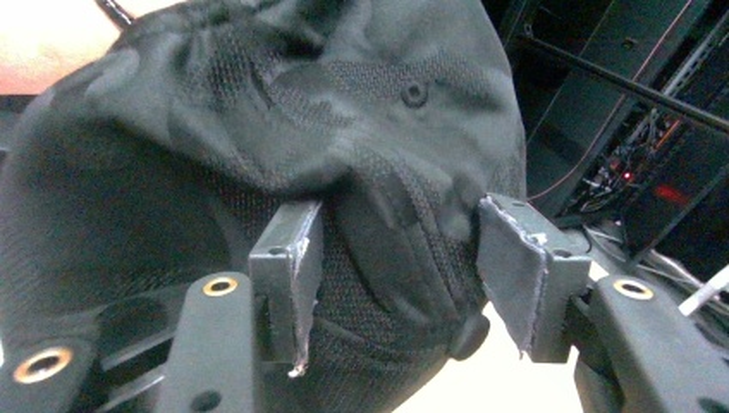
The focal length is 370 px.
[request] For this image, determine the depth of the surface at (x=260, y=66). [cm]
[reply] 11.5 centimeters
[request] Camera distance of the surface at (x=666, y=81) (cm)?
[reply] 178.8 centimeters
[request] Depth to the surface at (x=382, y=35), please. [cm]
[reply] 12.5 centimeters
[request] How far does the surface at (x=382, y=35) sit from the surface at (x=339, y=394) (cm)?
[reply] 12.3 centimeters
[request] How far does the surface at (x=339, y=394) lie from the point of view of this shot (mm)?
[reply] 126 millimeters
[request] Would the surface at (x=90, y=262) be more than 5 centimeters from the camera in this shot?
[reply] Yes
